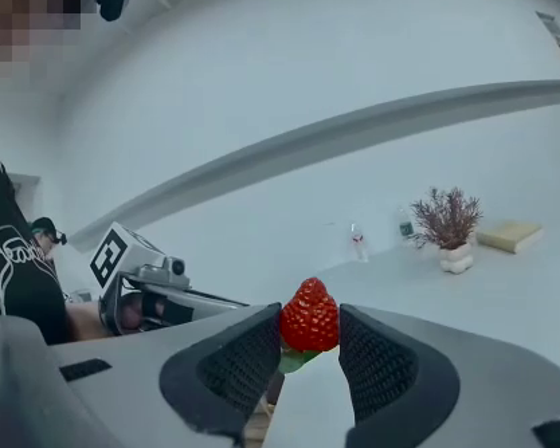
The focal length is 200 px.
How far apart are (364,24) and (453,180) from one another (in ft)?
3.33

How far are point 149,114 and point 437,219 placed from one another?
5.280 feet

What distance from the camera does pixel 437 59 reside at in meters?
0.68

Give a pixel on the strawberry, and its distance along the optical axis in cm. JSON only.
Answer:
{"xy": [308, 317], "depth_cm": 10.7}

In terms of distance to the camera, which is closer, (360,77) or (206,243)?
(360,77)

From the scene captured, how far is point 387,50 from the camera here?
74.5 centimetres

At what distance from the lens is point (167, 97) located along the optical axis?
1.08m

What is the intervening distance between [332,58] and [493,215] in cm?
127.1

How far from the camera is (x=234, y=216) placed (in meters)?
1.17

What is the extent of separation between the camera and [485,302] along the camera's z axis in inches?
11.85

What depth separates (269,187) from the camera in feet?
3.64

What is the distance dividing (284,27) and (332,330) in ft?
4.60

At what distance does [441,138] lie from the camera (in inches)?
33.23

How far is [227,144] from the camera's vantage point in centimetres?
99.1

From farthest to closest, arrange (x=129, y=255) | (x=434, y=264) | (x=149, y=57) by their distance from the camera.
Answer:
(x=149, y=57)
(x=434, y=264)
(x=129, y=255)

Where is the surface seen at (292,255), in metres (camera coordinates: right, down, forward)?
(0.064, 0.173, 1.103)

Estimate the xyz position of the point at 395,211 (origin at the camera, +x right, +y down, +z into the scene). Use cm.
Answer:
(59.8, -6.2, 94.6)

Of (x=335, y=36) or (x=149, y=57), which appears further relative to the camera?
(x=149, y=57)
